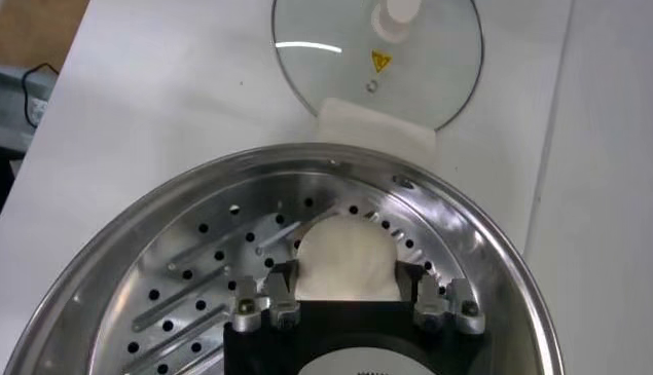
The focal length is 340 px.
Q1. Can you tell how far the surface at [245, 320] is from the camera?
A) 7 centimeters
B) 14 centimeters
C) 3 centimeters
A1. B) 14 centimeters

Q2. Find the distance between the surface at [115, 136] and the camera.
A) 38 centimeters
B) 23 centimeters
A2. A) 38 centimeters

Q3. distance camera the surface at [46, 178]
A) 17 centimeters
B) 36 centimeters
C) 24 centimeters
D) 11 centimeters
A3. B) 36 centimeters

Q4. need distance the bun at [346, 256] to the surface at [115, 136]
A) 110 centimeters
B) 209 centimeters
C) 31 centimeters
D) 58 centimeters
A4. C) 31 centimeters

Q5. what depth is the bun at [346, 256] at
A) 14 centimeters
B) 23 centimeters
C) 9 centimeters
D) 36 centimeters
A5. B) 23 centimeters

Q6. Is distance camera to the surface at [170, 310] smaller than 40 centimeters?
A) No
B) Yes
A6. B) Yes

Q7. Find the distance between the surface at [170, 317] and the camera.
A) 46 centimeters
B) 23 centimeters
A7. B) 23 centimeters

